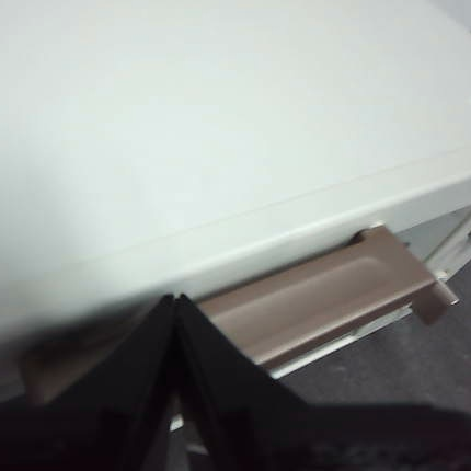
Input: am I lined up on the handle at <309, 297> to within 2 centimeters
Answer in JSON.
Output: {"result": false}
